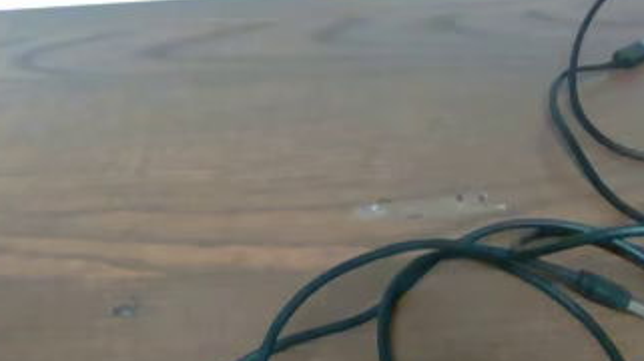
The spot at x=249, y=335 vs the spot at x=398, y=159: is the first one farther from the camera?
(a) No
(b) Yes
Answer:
a
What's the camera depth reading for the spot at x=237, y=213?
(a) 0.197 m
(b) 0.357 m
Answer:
b
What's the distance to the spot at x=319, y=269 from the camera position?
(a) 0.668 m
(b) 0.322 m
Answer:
b
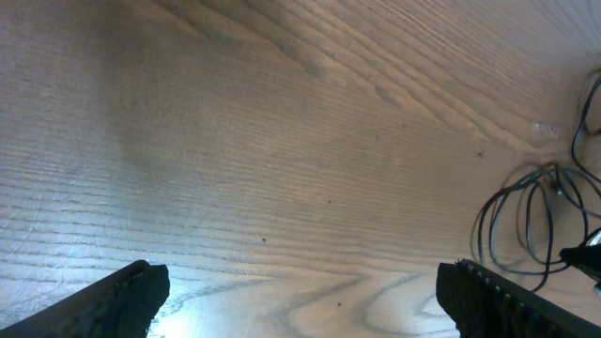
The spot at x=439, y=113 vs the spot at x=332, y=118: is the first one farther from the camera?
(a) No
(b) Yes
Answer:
b
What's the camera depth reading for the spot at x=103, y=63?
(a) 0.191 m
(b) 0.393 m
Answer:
a
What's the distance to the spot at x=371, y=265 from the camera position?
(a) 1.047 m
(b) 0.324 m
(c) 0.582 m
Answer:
b
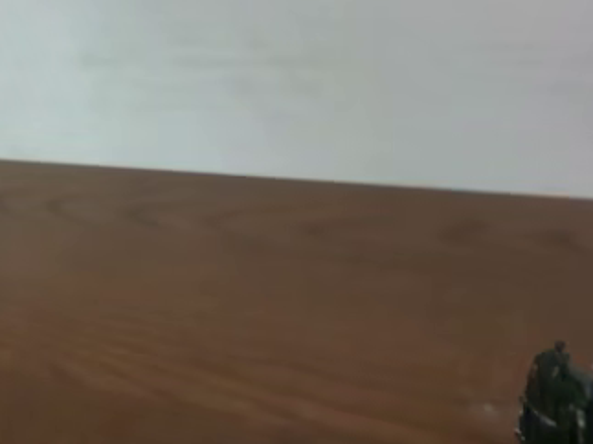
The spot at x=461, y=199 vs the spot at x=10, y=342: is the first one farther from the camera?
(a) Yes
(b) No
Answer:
a
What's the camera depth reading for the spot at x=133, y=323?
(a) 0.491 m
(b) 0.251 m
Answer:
a
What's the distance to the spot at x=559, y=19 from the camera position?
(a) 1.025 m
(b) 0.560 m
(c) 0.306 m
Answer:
b
